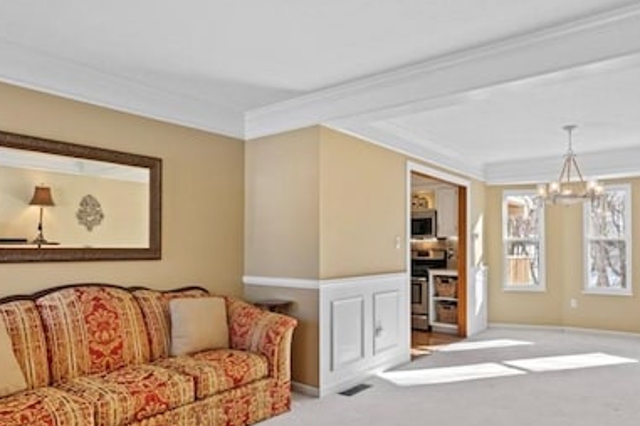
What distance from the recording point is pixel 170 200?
4205 mm

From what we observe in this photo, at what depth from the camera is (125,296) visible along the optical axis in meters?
3.68

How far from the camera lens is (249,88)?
4.00 meters

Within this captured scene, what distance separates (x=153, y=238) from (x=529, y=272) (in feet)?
17.9

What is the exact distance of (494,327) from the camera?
7039 millimetres

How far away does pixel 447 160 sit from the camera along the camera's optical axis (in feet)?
20.2

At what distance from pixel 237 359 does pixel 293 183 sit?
1637 millimetres

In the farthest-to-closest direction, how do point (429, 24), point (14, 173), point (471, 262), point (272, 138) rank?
point (471, 262) > point (272, 138) > point (14, 173) > point (429, 24)

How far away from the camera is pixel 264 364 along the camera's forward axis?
11.7 ft

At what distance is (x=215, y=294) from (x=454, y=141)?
3201mm

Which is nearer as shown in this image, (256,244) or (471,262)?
(256,244)

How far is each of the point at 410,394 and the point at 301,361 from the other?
99 cm

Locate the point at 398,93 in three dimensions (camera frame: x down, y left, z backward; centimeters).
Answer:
(-86, -59, -354)

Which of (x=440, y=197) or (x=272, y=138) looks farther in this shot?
(x=440, y=197)

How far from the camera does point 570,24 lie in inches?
104

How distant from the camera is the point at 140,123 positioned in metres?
4.06

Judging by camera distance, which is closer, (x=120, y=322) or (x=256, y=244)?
(x=120, y=322)

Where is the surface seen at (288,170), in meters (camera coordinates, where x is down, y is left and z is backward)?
(-0.37, 0.27, -4.45)

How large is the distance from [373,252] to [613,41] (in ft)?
9.47

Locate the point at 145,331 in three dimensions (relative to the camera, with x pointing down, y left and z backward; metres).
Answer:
(0.86, 1.23, -3.58)

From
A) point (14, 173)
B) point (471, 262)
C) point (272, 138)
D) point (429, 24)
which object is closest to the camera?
point (429, 24)

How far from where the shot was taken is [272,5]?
2666mm

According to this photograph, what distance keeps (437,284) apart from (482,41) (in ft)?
15.8
